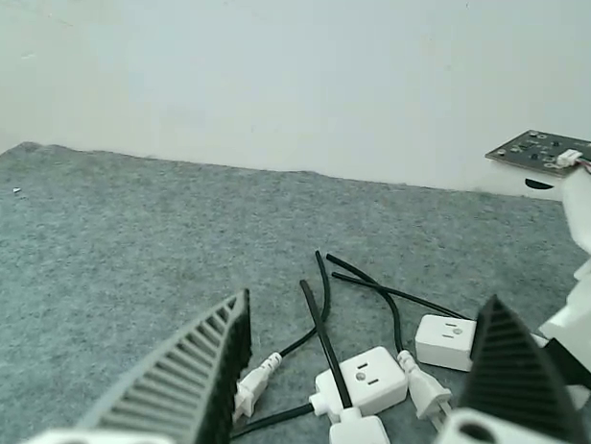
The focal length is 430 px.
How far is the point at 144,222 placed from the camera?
1.589 feet

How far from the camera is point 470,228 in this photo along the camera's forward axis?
0.48 m

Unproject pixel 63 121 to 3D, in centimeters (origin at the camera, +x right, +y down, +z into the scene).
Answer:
(-33.8, -14.6, 63.5)

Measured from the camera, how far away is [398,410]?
0.27 meters

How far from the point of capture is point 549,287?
407mm

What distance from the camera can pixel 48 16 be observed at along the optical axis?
548 millimetres

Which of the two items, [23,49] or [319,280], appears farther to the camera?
[23,49]

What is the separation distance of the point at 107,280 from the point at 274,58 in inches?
12.07

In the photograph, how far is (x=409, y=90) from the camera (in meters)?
0.49

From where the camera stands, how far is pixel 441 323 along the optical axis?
0.30 m

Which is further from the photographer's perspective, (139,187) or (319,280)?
(139,187)

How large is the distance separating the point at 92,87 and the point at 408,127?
1.388 feet

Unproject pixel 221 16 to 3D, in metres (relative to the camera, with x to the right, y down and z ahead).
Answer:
(-0.084, -0.231, 0.493)

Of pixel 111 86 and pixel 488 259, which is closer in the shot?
pixel 488 259

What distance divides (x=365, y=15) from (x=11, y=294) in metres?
0.44

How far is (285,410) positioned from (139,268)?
0.21 meters

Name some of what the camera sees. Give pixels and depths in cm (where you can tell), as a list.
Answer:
- sockets (364, 374)
- pale wall (297, 81): 51.9 cm

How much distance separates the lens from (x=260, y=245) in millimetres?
455
